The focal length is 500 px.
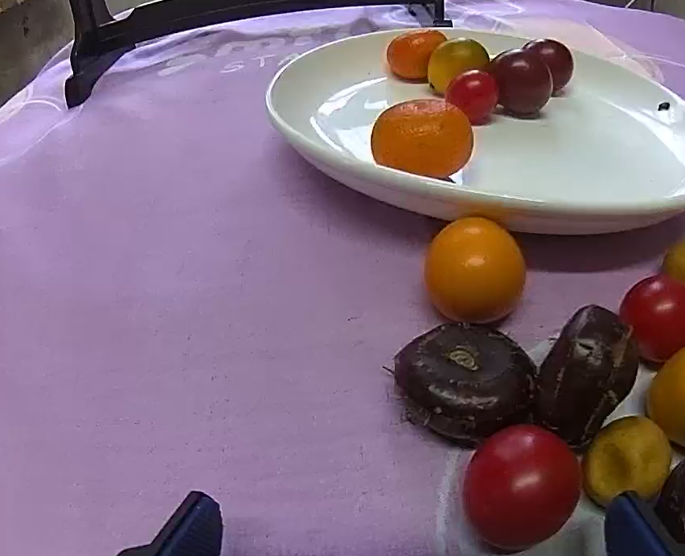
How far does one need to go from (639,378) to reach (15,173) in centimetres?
39.0

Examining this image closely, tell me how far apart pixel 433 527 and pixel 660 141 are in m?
0.266

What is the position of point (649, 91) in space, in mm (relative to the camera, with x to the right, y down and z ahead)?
(201, -139, 276)

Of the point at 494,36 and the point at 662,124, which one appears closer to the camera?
the point at 662,124

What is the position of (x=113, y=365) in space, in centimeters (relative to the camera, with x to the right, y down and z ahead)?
(-8.7, 2.9, 17.1)

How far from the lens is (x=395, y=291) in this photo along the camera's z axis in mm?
185

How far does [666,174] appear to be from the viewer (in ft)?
0.746

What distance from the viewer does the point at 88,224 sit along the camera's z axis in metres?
0.237

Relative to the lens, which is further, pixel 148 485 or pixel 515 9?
pixel 515 9

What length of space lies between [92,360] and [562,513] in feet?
0.556

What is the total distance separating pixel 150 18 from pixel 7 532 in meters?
0.473

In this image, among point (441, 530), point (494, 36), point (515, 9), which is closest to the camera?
point (441, 530)

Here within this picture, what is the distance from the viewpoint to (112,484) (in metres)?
0.136

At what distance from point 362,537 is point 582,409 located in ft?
0.226

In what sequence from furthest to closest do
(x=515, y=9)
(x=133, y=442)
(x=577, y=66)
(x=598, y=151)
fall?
(x=515, y=9)
(x=577, y=66)
(x=598, y=151)
(x=133, y=442)

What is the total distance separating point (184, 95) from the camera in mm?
342

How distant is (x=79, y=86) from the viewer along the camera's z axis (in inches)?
15.92

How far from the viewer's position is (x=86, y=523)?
12.7 cm

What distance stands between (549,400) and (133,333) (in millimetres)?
150

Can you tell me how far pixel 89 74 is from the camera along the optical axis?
42.0cm

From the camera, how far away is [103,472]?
0.140m

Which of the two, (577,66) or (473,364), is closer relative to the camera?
(473,364)

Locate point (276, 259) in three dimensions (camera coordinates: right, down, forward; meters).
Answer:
(-0.027, -0.008, 0.203)
